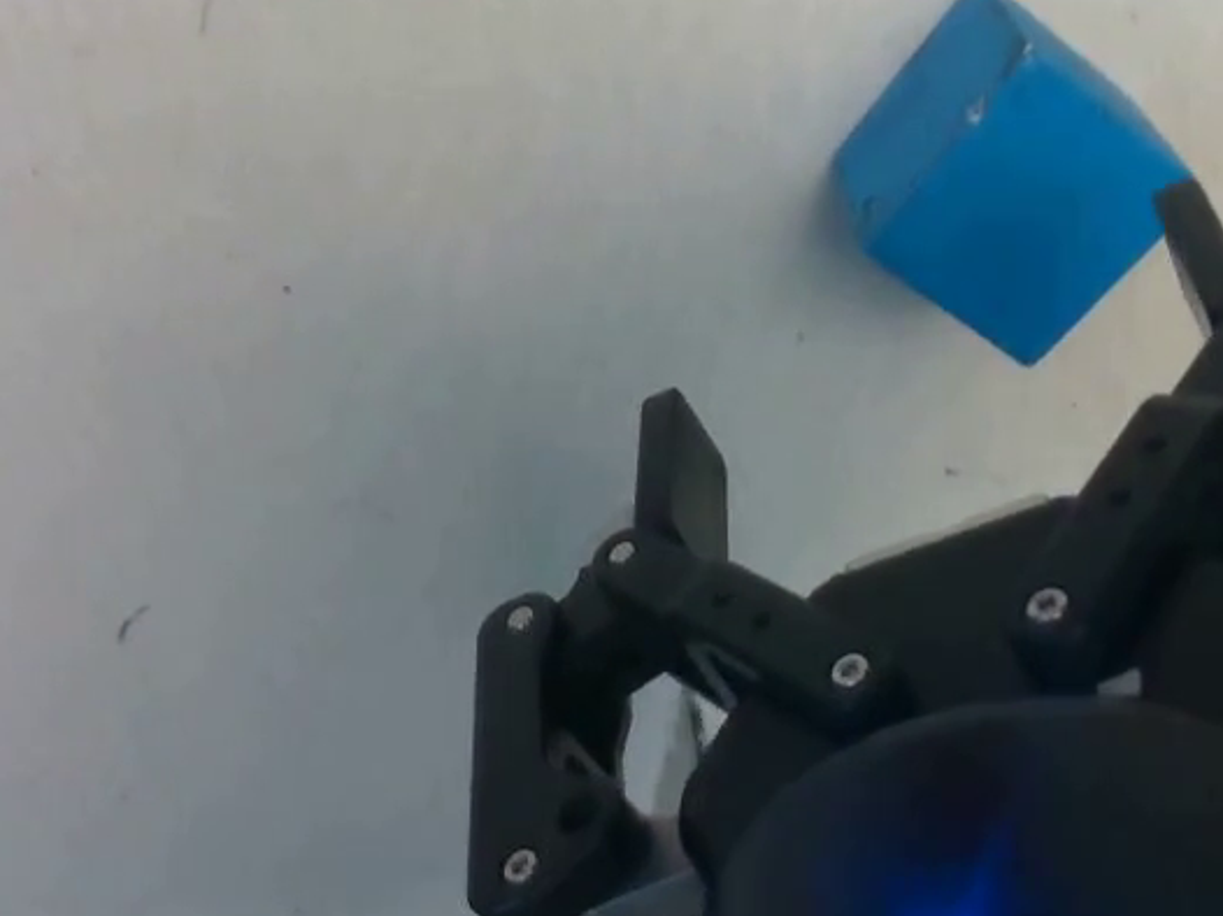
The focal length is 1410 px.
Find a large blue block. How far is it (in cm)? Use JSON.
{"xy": [1005, 168], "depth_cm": 27.4}
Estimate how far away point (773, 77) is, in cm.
30.7
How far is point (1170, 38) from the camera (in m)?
0.308
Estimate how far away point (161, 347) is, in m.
0.336
